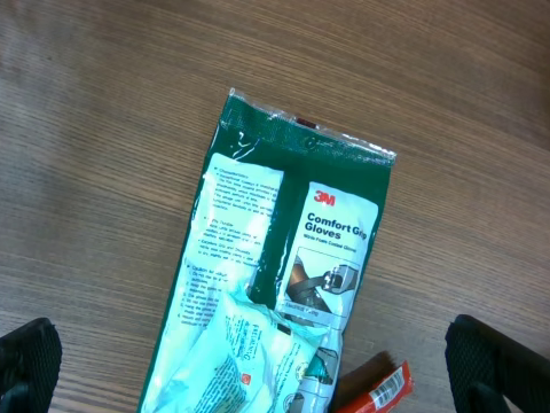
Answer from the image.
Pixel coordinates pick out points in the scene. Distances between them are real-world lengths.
Tell me how far it is between pixel (89, 114) and pixel (21, 244). No need to be exact. Reply in plain English. -> I'd say 96 mm.
Which of the two, pixel (339, 334) or pixel (521, 293), is further from the camera? Reply in plain English. -> Pixel (521, 293), I'd say.
What's the range from the camera to pixel (337, 126)? No need to be exact. Reply in plain English. -> The camera is 290 mm from pixel (337, 126).
Work out how far pixel (398, 115) is from the camera's viewpoint. No need to be exact. Reply in plain English. -> Roughly 304 mm.
Relative to the camera, is pixel (390, 383) nearer than pixel (21, 244)? -> No
how far apart pixel (337, 126) and pixel (390, 383)
No need to be exact. Reply in plain English. -> Best guess: 192 mm.
